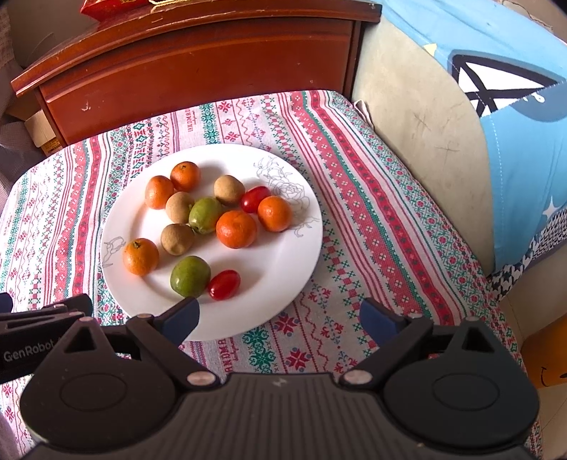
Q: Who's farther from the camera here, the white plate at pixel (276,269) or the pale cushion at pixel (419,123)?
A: the pale cushion
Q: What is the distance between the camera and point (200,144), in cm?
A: 30.2 cm
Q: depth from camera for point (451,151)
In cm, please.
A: 22.5 cm
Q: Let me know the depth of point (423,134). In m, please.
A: 0.259 m
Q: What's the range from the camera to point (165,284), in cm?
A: 20.1 cm
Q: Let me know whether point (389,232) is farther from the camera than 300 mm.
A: no
